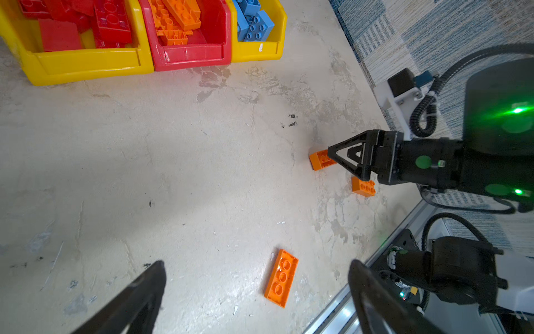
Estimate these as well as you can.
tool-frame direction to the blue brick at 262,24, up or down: up
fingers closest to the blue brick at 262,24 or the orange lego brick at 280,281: the orange lego brick
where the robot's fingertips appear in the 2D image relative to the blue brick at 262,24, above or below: below
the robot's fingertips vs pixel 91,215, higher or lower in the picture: lower
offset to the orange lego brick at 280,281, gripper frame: right by 0.033 m, down by 0.175 m, forward by 0.104 m
